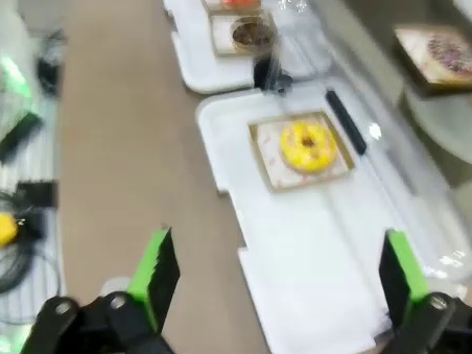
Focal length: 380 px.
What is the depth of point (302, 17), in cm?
58.1
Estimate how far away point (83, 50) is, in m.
0.771
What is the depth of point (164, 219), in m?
0.550
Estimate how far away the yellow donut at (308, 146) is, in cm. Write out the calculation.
Actual span: about 9.1 cm
Edges: (281, 147), (336, 147)
Span in the image = 336 - 281 = 55 px
Distance = focal length * actual span / span in the image = 380 * 9.1 / 55 = 62.9 cm
